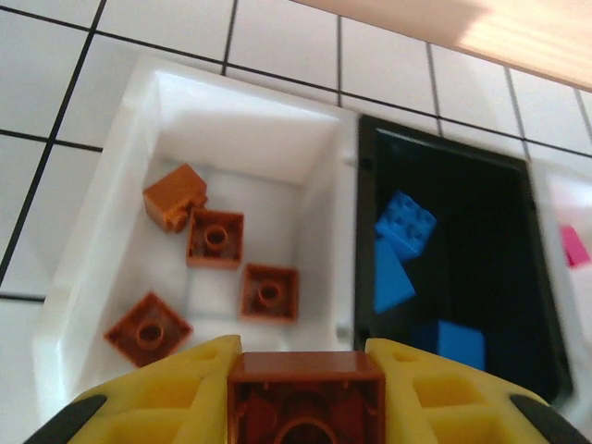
camera range to the orange-brown lego @ (305,371)	7.4 centimetres
depth separation the spot at pixel (56,339) to the spot at pixel (534,210)	8.9 centimetres
distance camera to the spot at pixel (456,183)	24.5 centimetres
Distance (the spot at pixel (458,385), the orange-brown lego @ (305,371))	3.0 centimetres
